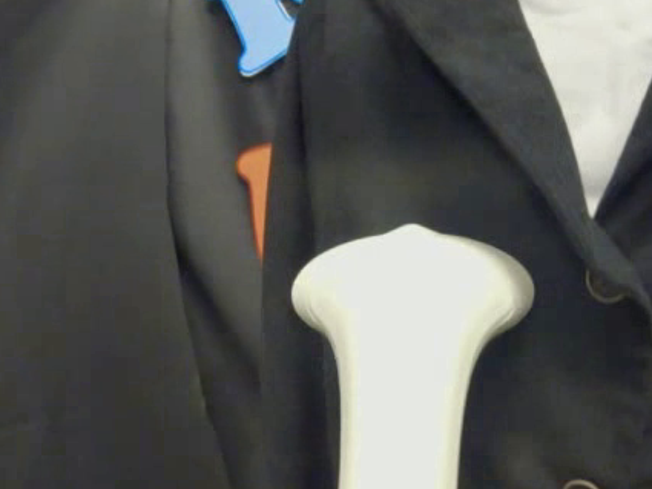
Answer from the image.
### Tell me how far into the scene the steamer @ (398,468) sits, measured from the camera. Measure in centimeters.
11.2 centimetres

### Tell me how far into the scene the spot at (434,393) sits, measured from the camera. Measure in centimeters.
12.7 centimetres

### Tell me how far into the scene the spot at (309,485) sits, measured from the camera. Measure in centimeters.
33.3 centimetres

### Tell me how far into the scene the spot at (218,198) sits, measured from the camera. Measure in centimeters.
85.5 centimetres

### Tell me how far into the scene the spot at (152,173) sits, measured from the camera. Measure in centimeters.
86.4 centimetres

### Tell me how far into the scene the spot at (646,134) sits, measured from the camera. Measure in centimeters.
18.3 centimetres

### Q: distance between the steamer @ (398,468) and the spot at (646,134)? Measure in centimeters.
19.1 centimetres

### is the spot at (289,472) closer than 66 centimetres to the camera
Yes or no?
yes

